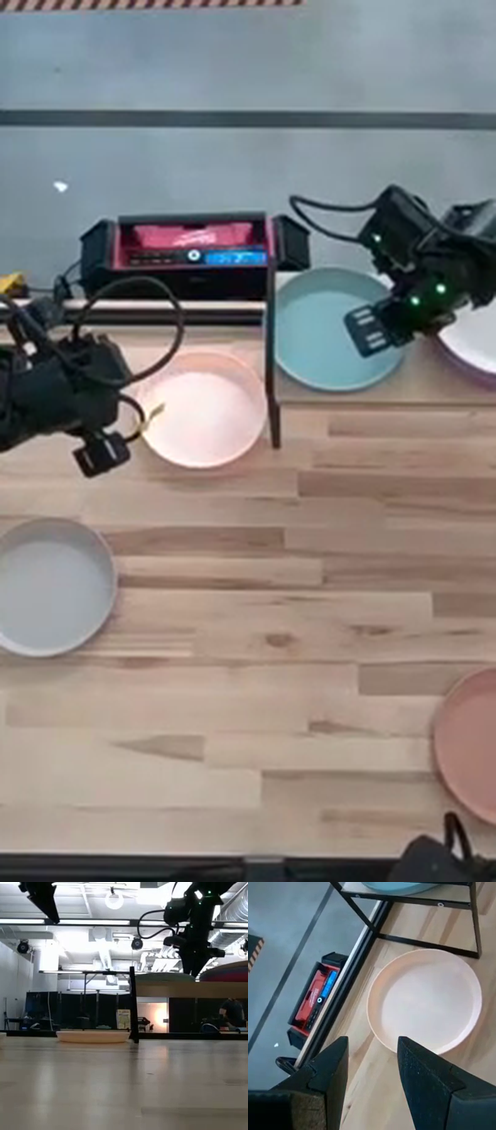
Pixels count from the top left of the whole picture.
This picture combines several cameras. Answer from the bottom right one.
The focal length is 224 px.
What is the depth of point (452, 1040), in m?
0.34
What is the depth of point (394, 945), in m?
0.45
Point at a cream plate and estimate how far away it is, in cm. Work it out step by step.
Position in the image: (426, 999)
Edges: (366, 998), (481, 1004)
Apparent size = √((481 − 366)² + (1004 − 998)²) = 115 px
Physical size ≈ 18.7 cm
Distance = focal length × physical size / apparent size = 224 × 18.7 / 115 = 36.4 cm
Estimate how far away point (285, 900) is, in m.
2.30
